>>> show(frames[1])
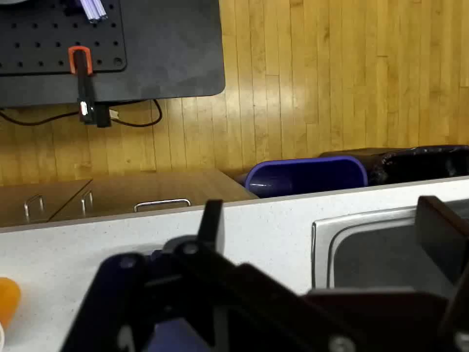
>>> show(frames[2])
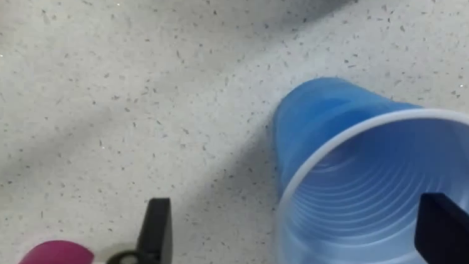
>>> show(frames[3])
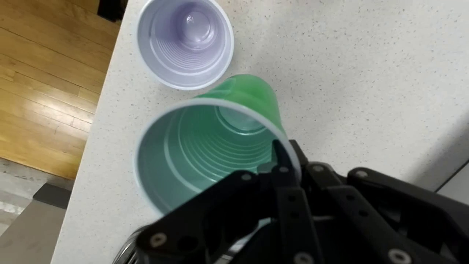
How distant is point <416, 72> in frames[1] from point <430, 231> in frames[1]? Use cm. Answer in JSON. {"result_cm": 170}
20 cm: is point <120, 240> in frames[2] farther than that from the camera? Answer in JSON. {"result": true}
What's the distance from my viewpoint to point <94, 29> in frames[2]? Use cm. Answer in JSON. {"result_cm": 25}
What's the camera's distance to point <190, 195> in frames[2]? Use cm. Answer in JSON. {"result_cm": 29}
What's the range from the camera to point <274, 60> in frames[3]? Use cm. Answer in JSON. {"result_cm": 39}
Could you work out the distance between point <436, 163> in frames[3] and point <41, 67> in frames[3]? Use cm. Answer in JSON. {"result_cm": 143}
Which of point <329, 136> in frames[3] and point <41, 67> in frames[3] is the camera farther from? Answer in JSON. {"result": "point <41, 67> in frames[3]"}
